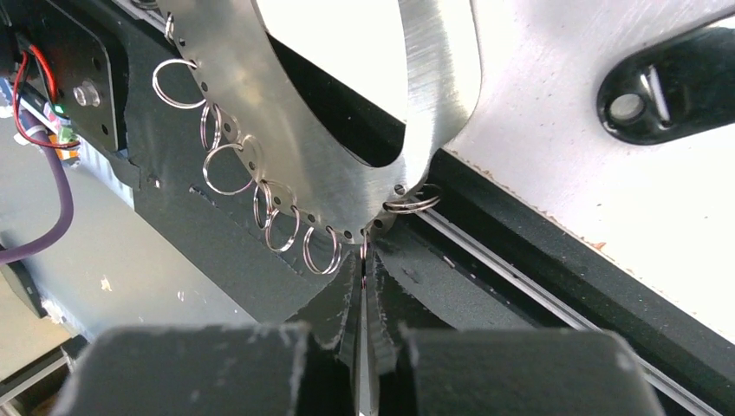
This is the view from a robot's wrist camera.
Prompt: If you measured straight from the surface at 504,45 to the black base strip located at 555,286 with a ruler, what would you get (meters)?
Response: approximately 0.076 meters

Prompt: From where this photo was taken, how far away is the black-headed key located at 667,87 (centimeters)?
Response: approximately 8.0 centimeters

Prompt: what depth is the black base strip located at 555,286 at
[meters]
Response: approximately 0.121 meters

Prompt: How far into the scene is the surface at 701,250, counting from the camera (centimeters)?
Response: approximately 9.2 centimeters

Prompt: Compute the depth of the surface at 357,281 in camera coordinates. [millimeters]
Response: approximately 107 millimeters

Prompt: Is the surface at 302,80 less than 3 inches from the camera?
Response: no

